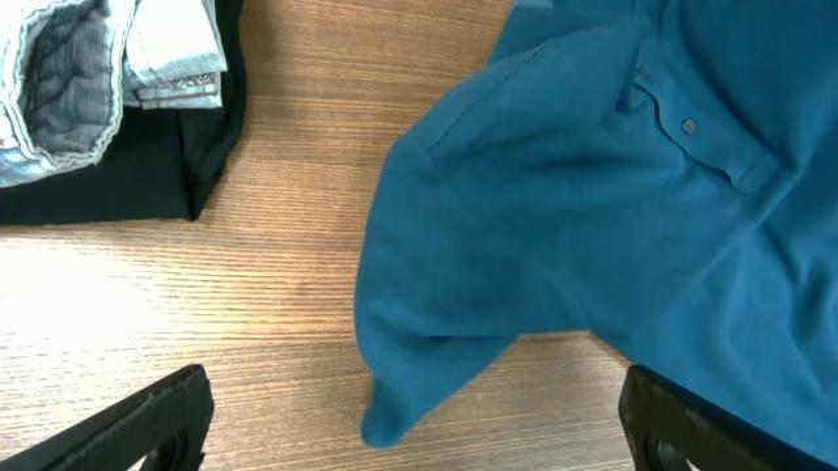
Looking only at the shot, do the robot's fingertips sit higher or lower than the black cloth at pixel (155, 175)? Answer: lower
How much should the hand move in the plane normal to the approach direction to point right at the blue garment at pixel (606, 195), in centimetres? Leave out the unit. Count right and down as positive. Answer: +12.0, +2.3
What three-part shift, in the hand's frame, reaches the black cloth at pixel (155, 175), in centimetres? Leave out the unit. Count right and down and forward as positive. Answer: -12.1, -1.2, +11.5
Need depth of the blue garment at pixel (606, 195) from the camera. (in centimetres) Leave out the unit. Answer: 27.0
